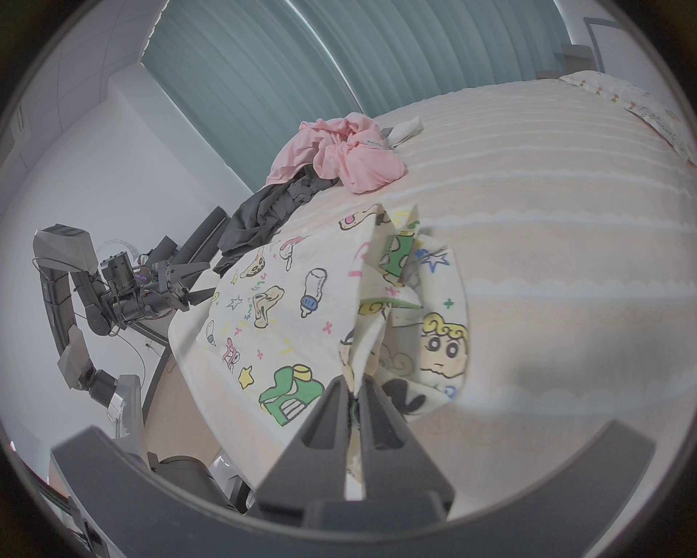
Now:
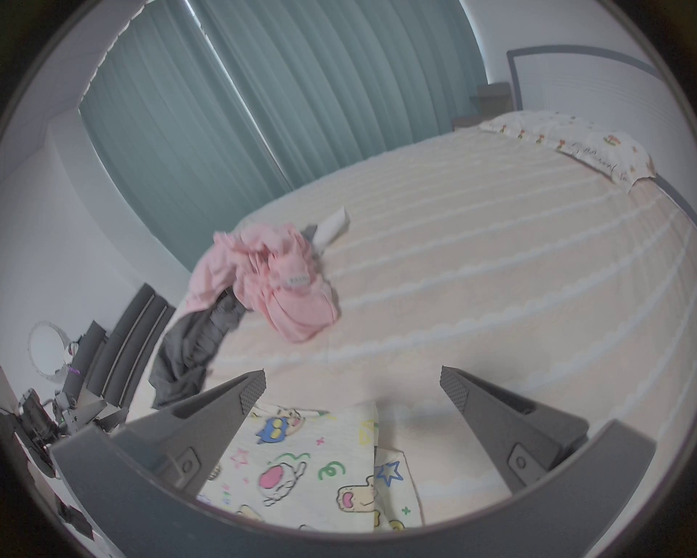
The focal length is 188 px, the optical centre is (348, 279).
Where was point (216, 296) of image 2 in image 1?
[295, 173]
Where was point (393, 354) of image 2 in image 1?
[451, 188]
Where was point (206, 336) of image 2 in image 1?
[281, 203]
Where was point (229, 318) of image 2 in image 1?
[304, 191]
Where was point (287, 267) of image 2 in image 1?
[365, 135]
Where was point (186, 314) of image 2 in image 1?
[265, 186]
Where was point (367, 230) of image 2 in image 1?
[439, 131]
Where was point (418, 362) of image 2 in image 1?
[474, 191]
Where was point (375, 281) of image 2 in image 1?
[442, 154]
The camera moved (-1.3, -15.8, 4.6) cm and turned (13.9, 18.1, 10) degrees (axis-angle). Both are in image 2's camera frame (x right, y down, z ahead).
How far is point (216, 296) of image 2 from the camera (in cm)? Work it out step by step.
Same point in image 1: (295, 173)
Lens distortion: too large to triangulate
Depth by eye ≈ 34.9 cm
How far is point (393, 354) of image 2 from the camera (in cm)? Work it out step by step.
Same point in image 1: (451, 188)
Lens distortion: too large to triangulate
Depth by eye ≈ 20.5 cm
